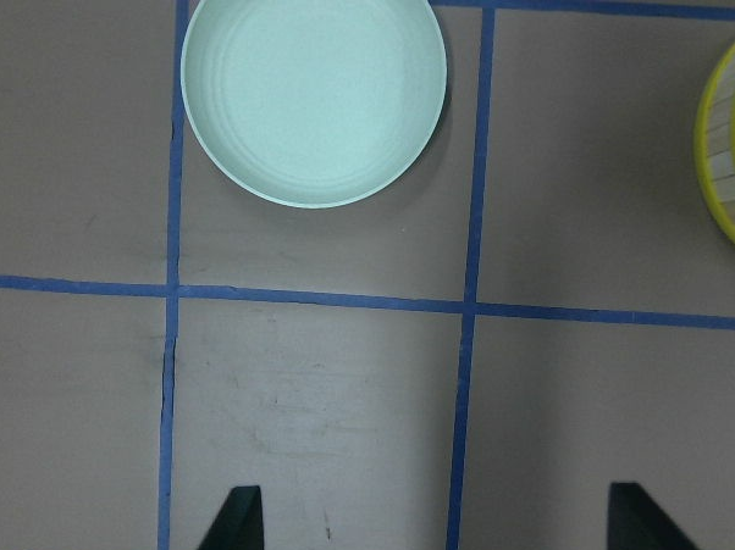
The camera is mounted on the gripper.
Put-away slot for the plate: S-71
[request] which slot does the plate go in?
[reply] S-71
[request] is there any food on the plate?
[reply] No, the plate is empty.
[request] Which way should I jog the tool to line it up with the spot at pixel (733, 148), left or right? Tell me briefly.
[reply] It's right for the spot at pixel (733, 148).
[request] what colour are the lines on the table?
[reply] Blue
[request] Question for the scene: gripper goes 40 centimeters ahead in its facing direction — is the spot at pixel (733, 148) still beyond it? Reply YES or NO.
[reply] NO
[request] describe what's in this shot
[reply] A grey surface marked with a grid of blue lines holds an empty pale green plate near the top and part of a round yellow-rimmed object at the right edge, with two dark gripper tips at the bottom.
